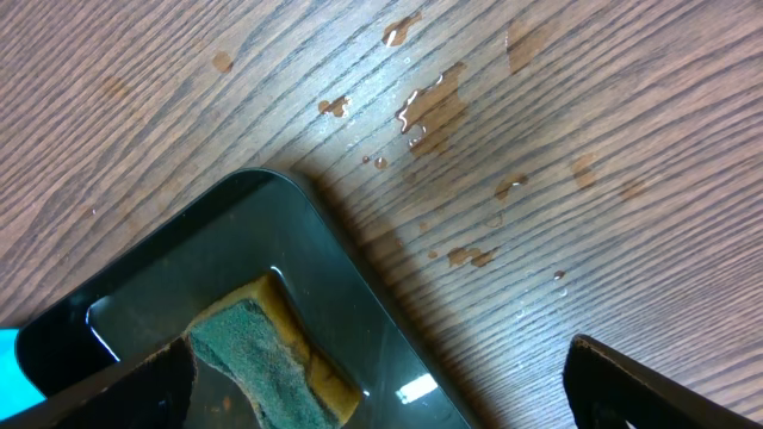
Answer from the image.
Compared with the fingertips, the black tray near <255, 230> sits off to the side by 2.7 in to the left.
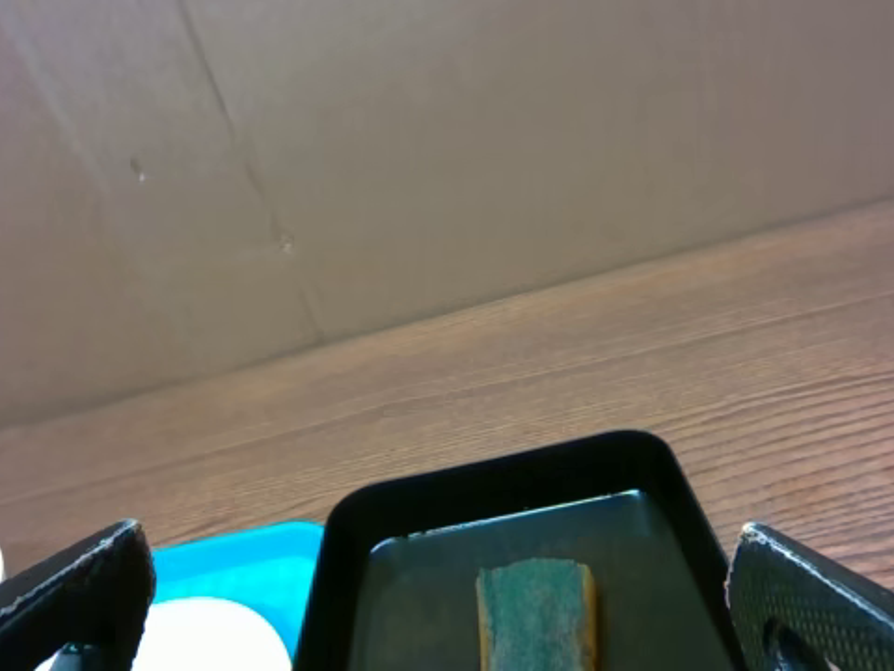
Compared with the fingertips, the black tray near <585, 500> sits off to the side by 3.2 in to the right.
